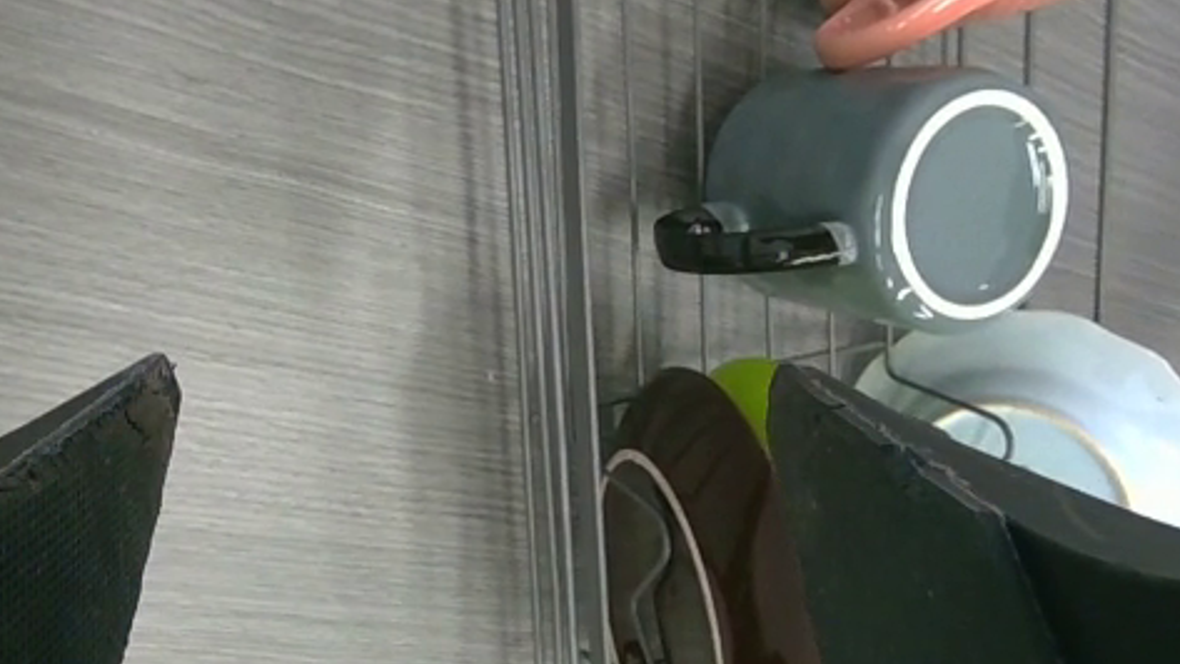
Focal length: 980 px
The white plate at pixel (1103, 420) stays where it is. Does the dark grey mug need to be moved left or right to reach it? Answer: Right.
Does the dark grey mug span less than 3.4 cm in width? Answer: No.
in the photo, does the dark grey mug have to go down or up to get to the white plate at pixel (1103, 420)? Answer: Down.
